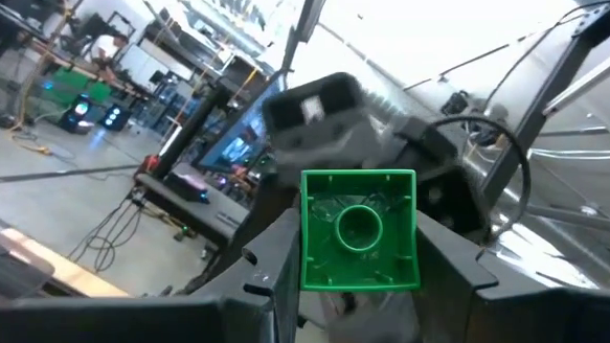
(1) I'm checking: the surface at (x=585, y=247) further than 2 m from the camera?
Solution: yes
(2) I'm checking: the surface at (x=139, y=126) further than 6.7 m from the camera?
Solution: no
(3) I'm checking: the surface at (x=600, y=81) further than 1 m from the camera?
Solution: no
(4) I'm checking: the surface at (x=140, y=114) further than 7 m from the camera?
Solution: no
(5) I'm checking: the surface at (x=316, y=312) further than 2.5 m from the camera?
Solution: no
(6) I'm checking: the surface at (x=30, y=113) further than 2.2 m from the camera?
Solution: yes
